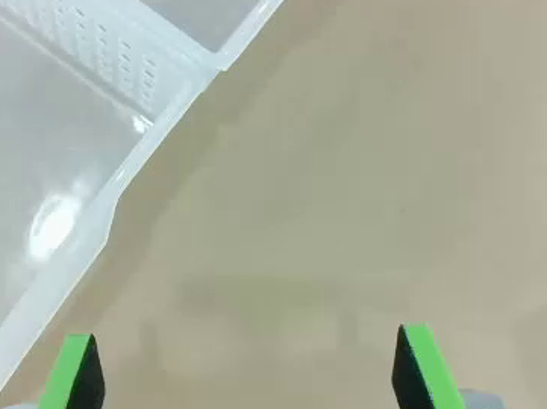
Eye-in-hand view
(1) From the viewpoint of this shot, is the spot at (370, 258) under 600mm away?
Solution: yes
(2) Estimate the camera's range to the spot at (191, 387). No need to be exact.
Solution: It's about 252mm away.
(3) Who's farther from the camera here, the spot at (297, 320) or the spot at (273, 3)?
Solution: I think the spot at (297, 320).
